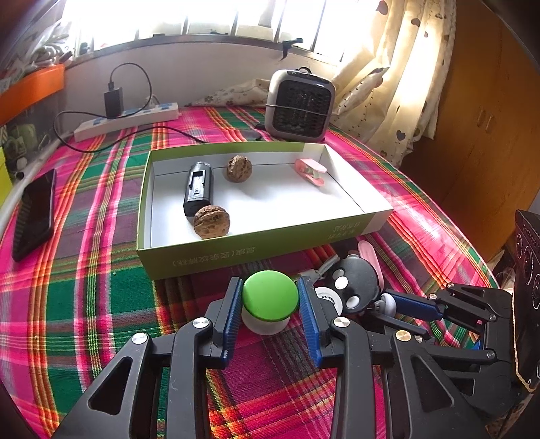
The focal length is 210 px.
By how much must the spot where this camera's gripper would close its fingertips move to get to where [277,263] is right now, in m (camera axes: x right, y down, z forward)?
(0.006, -0.007, 0.037)

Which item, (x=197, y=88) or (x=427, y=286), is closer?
(x=427, y=286)

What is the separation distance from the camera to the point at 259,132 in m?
0.368

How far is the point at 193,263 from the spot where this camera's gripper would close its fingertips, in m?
0.053

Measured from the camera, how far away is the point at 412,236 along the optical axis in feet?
0.756

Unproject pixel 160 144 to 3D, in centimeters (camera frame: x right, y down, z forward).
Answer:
(-17.1, -13.2, 27.3)

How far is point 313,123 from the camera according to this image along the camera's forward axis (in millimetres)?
331

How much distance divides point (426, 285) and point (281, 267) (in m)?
0.166

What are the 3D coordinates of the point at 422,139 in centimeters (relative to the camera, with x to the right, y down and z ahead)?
(76.2, -45.1, 76.3)

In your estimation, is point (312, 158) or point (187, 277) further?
point (312, 158)

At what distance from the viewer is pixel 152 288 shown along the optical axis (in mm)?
130

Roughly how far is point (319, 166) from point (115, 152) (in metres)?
0.311

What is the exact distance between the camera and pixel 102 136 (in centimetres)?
29.1

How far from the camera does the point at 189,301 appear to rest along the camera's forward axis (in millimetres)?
131

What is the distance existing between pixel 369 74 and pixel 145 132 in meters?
0.641

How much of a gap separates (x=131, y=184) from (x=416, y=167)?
114.0 cm

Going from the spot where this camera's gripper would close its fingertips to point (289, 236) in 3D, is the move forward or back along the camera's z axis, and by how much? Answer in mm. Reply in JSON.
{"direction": "forward", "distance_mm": 23}

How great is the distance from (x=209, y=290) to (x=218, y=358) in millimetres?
79

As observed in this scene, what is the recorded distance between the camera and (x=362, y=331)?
69mm

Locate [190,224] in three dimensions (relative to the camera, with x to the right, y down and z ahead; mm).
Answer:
(-70, -5, 176)

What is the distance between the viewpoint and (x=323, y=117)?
323 millimetres

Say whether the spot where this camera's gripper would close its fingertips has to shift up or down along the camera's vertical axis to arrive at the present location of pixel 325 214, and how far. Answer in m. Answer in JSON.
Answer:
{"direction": "up", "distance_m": 0.051}

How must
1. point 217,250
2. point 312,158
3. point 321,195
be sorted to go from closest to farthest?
point 217,250 → point 321,195 → point 312,158

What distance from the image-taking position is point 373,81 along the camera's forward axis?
460mm

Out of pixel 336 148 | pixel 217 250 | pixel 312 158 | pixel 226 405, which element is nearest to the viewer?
pixel 226 405

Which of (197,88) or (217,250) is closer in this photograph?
(217,250)

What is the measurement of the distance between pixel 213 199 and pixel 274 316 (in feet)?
0.456
